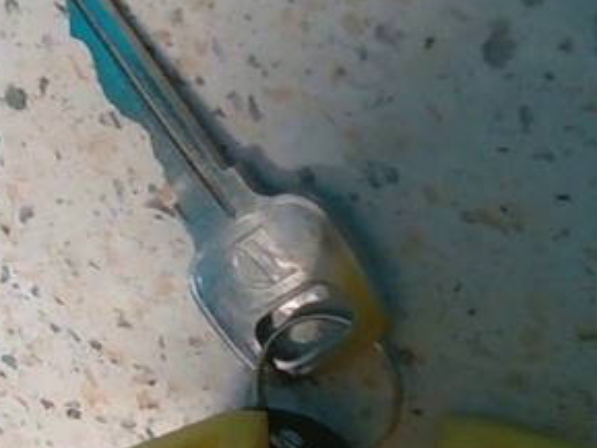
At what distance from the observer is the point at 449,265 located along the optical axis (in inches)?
3.33

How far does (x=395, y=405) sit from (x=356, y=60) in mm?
39

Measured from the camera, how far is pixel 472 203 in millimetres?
81

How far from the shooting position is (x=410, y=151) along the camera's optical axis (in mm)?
82

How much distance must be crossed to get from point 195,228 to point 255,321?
0.043 ft

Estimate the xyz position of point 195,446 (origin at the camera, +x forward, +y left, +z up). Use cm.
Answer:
(8.4, 1.0, -2.2)

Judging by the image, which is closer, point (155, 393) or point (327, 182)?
point (327, 182)

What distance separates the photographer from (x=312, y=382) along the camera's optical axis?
0.099 m

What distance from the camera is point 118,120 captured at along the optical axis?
0.320 ft

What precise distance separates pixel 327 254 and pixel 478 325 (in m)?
0.018

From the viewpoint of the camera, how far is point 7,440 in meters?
0.130

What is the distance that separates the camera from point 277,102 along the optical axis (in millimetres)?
86

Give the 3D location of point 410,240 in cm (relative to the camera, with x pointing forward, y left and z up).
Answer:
(8.6, -1.2, -0.2)

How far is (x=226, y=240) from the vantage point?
0.094 metres

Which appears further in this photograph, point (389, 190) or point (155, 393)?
point (155, 393)

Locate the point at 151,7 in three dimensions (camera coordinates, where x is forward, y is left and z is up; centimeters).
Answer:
(8.9, 1.6, 2.4)

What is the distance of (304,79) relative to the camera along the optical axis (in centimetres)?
8.4

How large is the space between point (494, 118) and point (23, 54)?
0.194 ft

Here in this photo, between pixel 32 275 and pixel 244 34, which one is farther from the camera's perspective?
pixel 32 275

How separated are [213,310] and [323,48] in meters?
0.035
